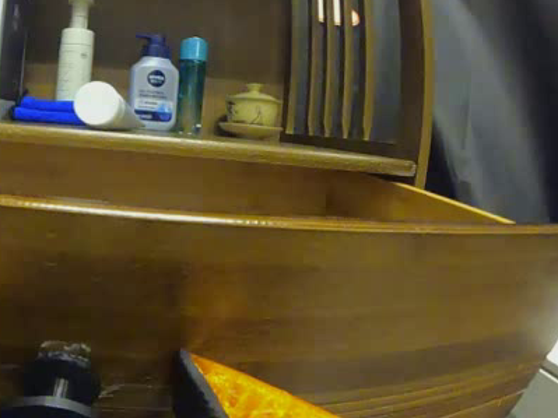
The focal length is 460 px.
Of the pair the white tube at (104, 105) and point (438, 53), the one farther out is point (438, 53).
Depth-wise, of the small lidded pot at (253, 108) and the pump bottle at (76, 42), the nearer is the pump bottle.
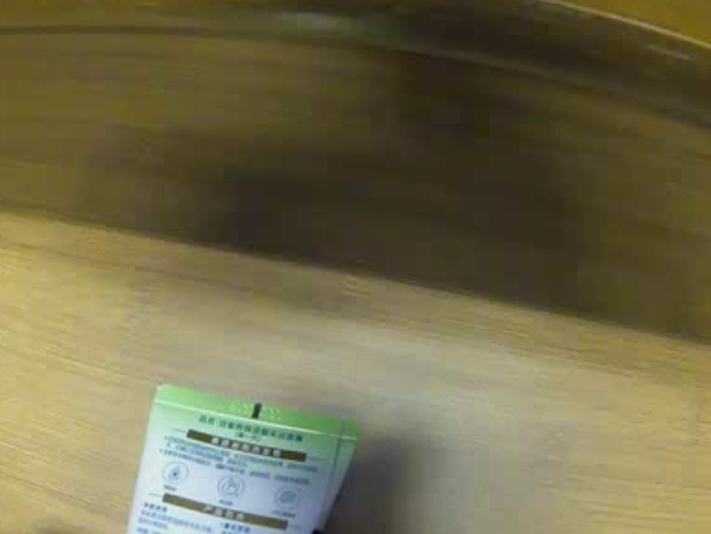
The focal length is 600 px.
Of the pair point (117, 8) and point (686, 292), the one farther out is point (686, 292).
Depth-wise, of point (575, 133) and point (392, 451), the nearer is point (392, 451).
